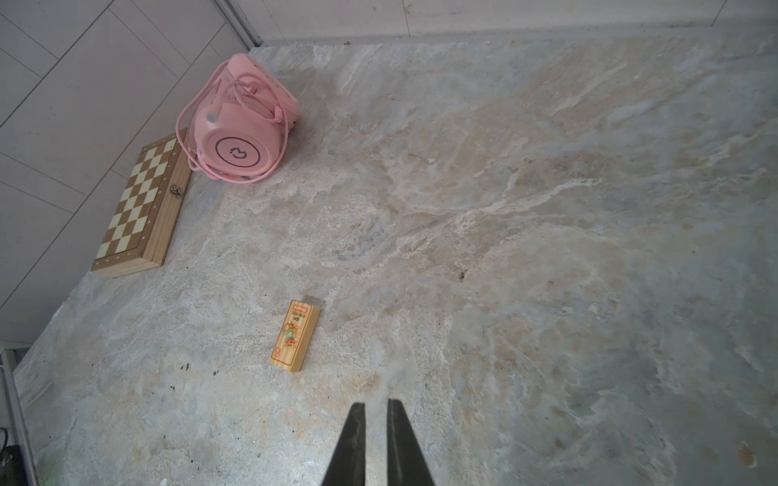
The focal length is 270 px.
If the wooden block at (301,318) were moved to the opposite side of the gripper, would it then be to the left of the gripper from the camera's view? Answer: no
Rejecting the object shown lower in the frame, which of the pink headphones or the wooden block at (301,318) would be chosen? Answer: the pink headphones
In OpenGL-style texture coordinates with v = 0 at the bottom of the image, which has the smaller v, the pink headphones or the wooden block at (301,318)? Answer: the wooden block
